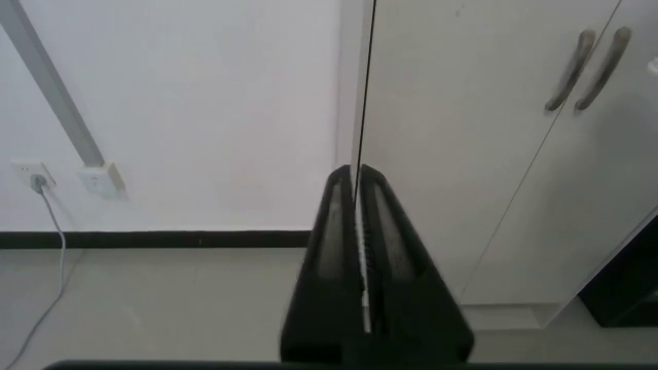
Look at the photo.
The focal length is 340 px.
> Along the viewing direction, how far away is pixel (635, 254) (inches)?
26.1
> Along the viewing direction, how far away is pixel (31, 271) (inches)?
32.5
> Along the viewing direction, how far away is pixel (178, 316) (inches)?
29.8
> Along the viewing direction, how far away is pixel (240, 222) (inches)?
33.1
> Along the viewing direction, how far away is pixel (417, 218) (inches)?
19.0
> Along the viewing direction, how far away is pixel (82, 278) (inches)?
32.2
